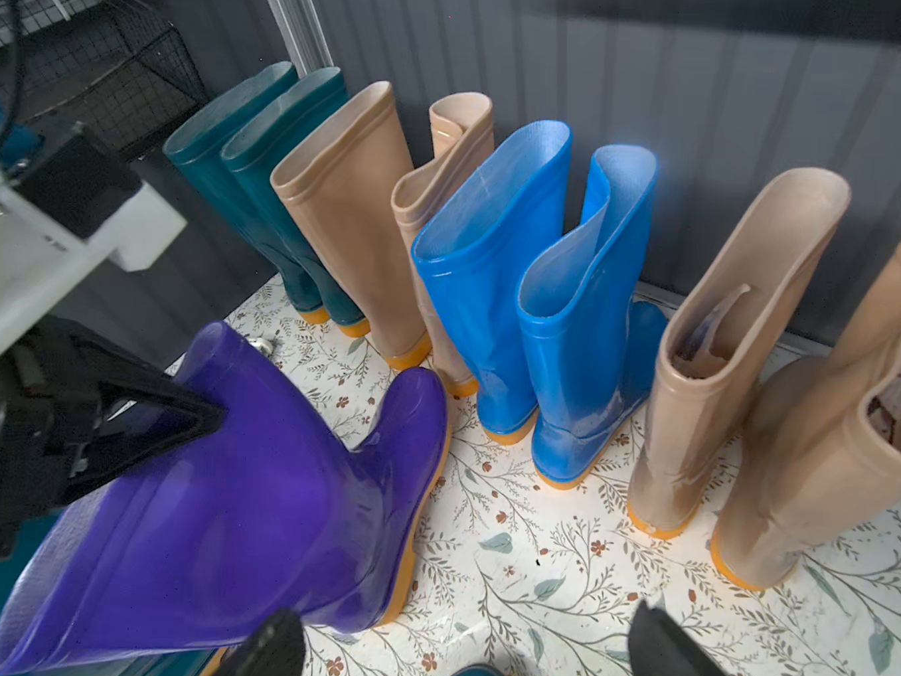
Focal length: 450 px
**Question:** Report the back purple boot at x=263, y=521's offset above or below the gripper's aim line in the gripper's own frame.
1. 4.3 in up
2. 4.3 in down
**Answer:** 2

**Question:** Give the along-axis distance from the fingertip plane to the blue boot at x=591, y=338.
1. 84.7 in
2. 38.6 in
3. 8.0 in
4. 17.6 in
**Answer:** 3

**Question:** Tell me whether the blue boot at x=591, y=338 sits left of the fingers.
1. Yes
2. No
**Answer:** 2

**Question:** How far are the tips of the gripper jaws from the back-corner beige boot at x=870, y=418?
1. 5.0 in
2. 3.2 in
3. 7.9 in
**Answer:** 3

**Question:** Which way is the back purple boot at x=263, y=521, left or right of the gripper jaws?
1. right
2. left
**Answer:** 2

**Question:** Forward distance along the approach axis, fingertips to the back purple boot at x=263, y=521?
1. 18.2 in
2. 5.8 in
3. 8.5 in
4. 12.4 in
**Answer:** 2

